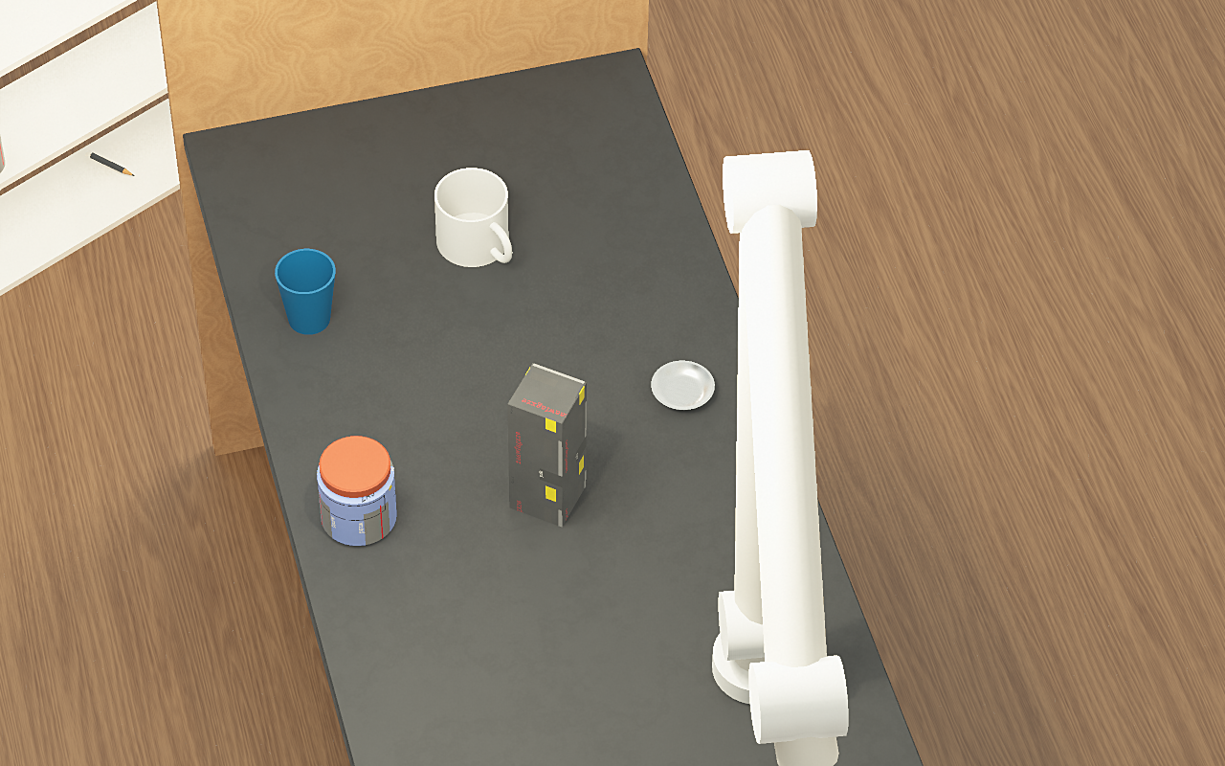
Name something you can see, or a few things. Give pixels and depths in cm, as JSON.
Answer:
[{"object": "bowl", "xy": [682, 385], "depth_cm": 413.4}, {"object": "box", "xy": [546, 444], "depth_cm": 389.1}]

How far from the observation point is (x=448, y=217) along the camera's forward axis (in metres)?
4.199

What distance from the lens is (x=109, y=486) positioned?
191.89 inches

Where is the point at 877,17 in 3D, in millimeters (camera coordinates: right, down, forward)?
(428, -590, 5497)

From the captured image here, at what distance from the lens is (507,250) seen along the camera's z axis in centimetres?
420.2

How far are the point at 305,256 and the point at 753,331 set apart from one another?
950mm

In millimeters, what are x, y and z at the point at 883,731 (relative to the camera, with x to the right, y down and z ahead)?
(305, 391, 3824)

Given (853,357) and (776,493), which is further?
(853,357)

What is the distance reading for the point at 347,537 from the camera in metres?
3.962

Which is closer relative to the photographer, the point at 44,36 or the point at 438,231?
the point at 438,231

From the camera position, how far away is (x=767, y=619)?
327.7 centimetres

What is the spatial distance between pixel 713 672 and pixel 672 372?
1.453 ft

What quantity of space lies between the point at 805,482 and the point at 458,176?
107.6 centimetres

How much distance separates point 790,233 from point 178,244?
1967mm

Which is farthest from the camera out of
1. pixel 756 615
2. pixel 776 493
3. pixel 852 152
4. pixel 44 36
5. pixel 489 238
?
pixel 852 152

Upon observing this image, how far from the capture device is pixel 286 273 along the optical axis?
4.160 meters

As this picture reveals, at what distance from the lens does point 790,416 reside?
3.325 metres

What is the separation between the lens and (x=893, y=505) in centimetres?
487.0
